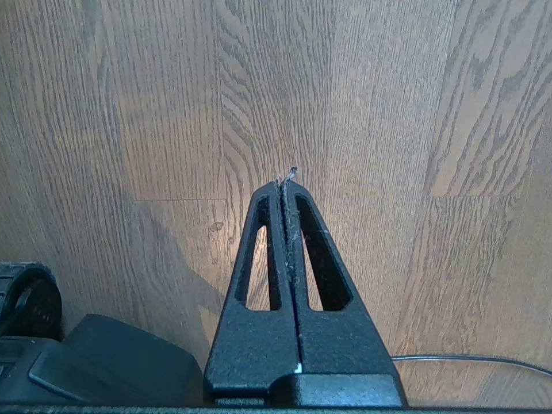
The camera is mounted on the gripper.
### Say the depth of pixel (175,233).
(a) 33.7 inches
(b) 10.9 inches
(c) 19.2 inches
(c)

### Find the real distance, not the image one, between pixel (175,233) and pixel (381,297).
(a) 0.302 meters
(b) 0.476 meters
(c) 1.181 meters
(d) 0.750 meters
(a)

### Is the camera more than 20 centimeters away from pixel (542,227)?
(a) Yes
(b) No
(a)

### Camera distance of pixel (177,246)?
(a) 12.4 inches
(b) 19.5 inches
(b)

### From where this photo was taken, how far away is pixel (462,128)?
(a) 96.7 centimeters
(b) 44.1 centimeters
(b)

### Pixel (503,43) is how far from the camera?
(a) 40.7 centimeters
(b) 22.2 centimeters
(a)

